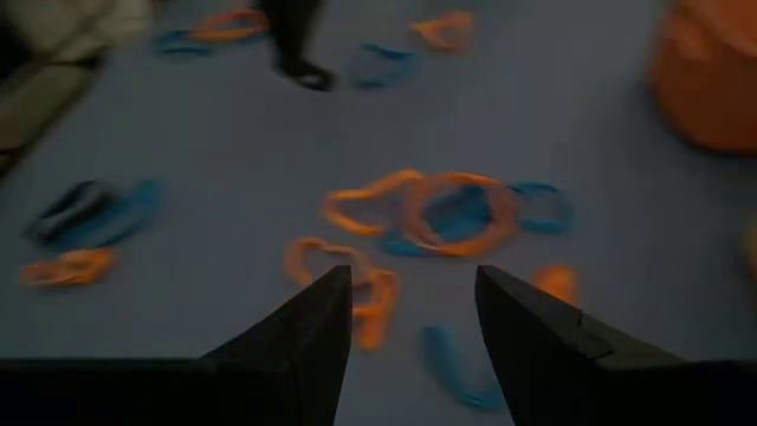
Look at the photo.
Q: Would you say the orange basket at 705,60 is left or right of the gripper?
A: right
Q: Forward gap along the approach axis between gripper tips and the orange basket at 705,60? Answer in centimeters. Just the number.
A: 17.6
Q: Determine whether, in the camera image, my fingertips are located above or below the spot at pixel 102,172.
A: below
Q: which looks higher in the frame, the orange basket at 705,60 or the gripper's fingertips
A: the orange basket at 705,60
